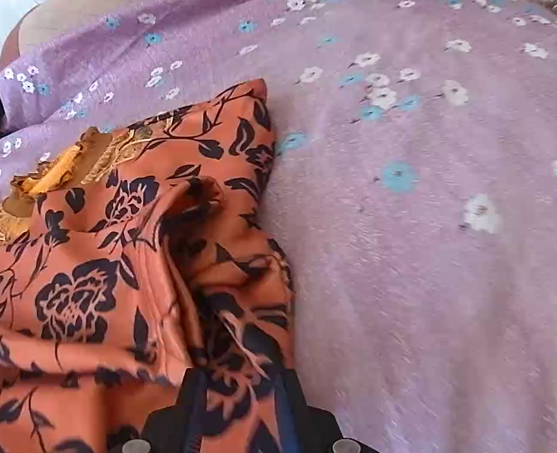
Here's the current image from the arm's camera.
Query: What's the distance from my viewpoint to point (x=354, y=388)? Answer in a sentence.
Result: The distance between the lens and point (x=354, y=388) is 13.3 centimetres.
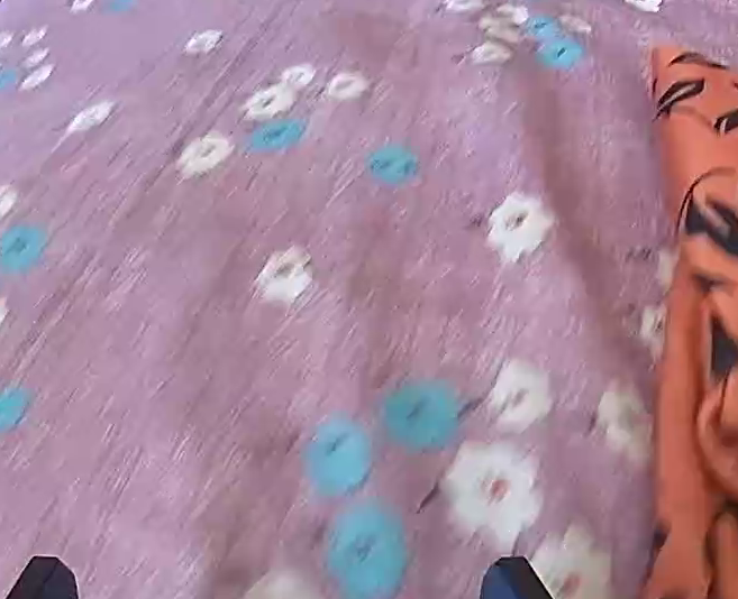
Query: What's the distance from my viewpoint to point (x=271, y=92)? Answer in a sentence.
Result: The distance between the lens and point (x=271, y=92) is 29.7 centimetres.
